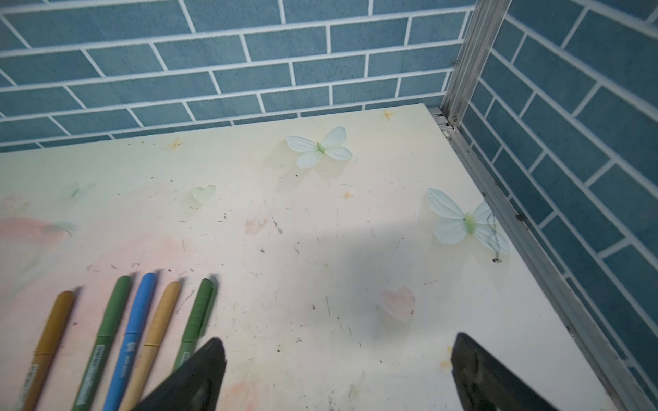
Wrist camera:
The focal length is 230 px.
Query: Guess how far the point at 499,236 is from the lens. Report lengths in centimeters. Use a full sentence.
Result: The distance from the camera to the point at 499,236 is 28.9 centimeters.
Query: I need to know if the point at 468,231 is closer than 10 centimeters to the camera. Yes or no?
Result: No.
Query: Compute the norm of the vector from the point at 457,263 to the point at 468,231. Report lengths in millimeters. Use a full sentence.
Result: The distance from the point at 457,263 to the point at 468,231 is 49 millimeters.
